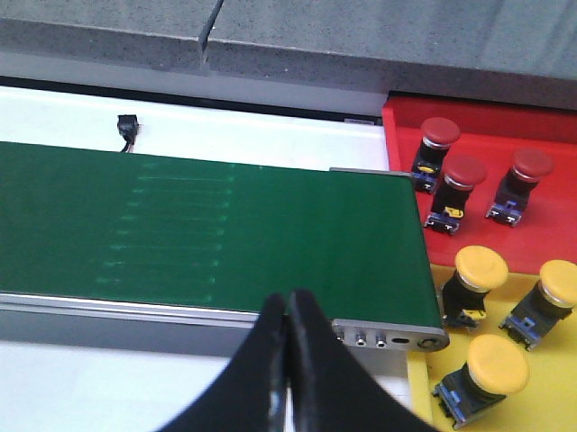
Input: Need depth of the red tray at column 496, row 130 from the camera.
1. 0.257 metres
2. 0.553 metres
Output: 2.
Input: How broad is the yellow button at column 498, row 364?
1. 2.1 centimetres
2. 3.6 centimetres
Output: 2.
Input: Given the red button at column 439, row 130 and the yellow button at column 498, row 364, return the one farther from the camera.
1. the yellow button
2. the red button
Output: 2.
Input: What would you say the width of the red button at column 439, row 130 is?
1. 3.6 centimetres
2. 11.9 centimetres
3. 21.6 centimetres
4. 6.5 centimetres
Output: 1.
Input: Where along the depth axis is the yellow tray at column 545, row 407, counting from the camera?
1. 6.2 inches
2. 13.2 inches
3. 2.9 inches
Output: 2.
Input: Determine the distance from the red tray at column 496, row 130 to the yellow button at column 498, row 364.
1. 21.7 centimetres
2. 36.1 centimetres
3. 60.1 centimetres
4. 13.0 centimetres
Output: 2.
